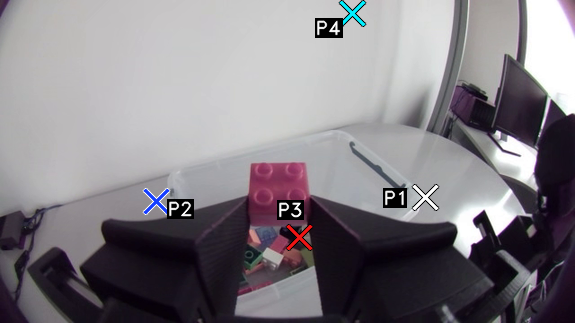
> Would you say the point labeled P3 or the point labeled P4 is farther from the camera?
the point labeled P4
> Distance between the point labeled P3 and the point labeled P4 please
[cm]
63.2 centimeters
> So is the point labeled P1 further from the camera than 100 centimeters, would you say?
nope
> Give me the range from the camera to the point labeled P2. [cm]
40.3 centimeters
